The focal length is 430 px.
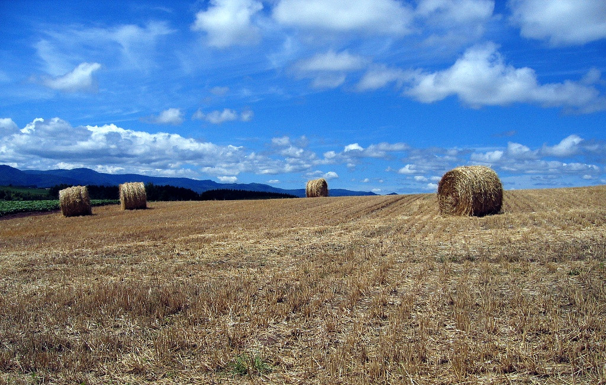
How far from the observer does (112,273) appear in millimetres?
7867

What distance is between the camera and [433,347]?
4145 mm

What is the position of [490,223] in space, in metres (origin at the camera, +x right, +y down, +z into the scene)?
(5.89, 0.98, 13.61)

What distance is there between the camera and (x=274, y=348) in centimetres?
429

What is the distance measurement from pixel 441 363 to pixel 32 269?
8120 mm

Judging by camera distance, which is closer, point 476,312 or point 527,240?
point 476,312

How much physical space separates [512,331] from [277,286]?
3239 mm

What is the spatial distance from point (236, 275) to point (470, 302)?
152 inches

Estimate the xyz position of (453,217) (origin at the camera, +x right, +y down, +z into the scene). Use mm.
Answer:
(5679, 948, 16328)

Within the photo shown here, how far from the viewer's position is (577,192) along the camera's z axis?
93.9ft

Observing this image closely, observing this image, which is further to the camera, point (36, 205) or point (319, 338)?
point (36, 205)

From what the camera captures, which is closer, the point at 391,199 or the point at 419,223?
the point at 419,223

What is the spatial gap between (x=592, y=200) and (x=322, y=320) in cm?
2215

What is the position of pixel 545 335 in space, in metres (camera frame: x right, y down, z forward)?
(2.40, 1.42, 4.29)

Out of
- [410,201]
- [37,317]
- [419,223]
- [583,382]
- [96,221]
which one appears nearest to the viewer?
[583,382]

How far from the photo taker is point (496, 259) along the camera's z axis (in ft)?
26.8

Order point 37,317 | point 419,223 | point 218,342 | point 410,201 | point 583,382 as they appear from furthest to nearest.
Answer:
point 410,201 > point 419,223 > point 37,317 > point 218,342 > point 583,382

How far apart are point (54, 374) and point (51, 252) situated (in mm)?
7822

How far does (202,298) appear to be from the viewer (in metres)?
5.87

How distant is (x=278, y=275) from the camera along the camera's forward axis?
23.8ft

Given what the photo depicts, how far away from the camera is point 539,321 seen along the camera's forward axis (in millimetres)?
4641

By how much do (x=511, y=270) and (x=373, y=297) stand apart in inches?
110

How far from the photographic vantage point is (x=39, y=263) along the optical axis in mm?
9188
